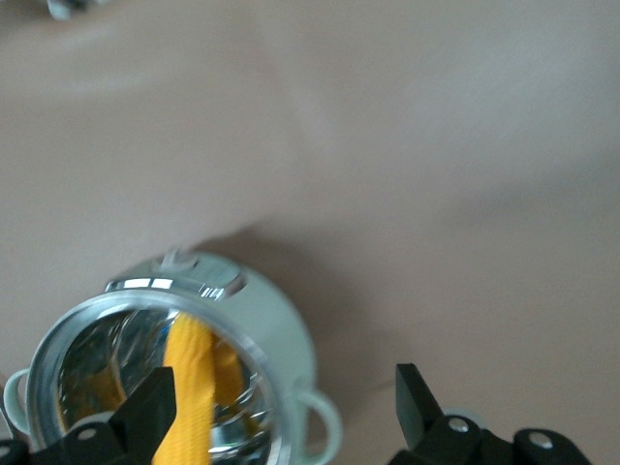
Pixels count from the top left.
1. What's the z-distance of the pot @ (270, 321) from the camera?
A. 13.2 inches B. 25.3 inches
A
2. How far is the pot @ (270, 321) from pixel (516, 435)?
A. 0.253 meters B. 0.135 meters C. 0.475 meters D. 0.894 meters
A
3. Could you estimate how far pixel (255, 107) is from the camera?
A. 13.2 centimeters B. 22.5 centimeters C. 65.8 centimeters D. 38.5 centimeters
D
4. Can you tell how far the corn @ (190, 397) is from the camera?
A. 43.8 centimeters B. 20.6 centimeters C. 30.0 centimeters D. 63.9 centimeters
C
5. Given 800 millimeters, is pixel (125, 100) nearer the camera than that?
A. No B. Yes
B
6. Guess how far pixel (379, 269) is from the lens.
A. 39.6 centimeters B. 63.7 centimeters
A
